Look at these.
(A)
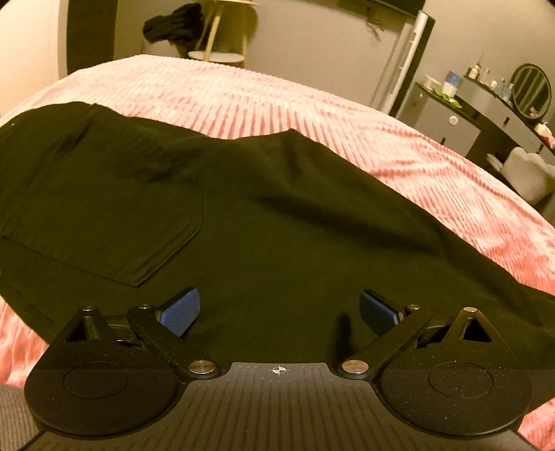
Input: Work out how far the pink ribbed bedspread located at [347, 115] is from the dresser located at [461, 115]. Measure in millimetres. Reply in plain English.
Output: The 3D distance between the pink ribbed bedspread located at [347, 115] and the dresser located at [461, 115] comes to 1174 mm.
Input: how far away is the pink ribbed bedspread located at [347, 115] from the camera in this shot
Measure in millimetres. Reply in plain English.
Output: The depth of the pink ribbed bedspread located at [347, 115] is 428 mm.
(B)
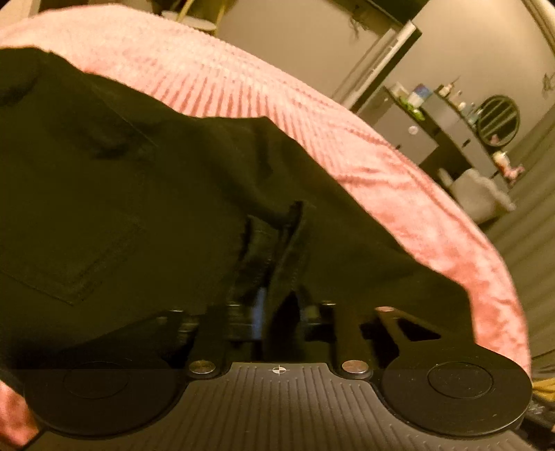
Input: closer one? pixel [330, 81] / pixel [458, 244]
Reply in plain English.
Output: In the comparison between pixel [330, 81] and pixel [458, 244], the closer to the camera is pixel [458, 244].
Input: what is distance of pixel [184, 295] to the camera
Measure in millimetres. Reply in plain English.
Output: Seen from the camera, pixel [184, 295] lies at a depth of 114 mm.
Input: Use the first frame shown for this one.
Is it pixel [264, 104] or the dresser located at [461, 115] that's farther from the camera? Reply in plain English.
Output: Of pixel [264, 104] and the dresser located at [461, 115], the one sitting further away is the dresser located at [461, 115].
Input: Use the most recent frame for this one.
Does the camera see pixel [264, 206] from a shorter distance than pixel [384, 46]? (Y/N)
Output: Y
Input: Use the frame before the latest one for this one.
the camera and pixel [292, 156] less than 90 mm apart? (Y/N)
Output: N
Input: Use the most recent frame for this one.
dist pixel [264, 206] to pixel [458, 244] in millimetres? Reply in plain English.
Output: The straight-line distance between pixel [264, 206] and pixel [458, 244] is 445 mm.
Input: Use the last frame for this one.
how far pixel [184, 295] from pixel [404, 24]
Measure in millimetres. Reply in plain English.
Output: Pixel [404, 24] lies at a distance from pixel [184, 295] of about 1799 mm.
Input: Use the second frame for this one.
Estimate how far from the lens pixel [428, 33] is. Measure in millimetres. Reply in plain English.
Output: The depth of pixel [428, 33] is 1076 mm.
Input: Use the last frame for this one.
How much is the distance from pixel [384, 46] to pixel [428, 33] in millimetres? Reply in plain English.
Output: Taking depth into account, pixel [384, 46] and pixel [428, 33] are 336 mm apart.
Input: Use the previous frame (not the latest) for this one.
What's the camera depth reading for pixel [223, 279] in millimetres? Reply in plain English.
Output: Pixel [223, 279] has a depth from the camera of 156 mm.
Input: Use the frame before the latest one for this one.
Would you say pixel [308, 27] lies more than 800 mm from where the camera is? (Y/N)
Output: Y
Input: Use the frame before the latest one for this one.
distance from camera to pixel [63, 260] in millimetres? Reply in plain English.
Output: The camera sees pixel [63, 260] at a depth of 134 mm.
